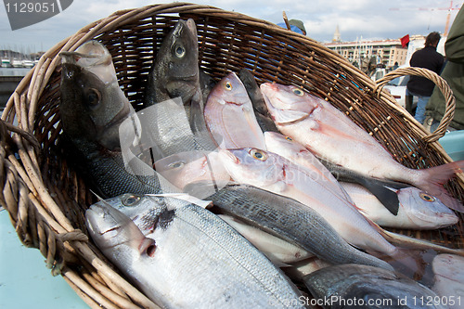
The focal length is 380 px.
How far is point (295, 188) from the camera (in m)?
1.41
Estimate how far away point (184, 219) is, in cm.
115.6
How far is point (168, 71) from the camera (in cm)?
171.9
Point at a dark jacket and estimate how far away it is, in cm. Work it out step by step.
Location: (427, 63)
Edge pixels: (418, 95), (431, 46)
Apparent size = √((431 − 418)² + (95 − 46)²) = 51 px
True size ≈ 55.0 cm
Distance = focal length × true size / apparent size = 380 × 55.0 / 51 = 409.8 cm
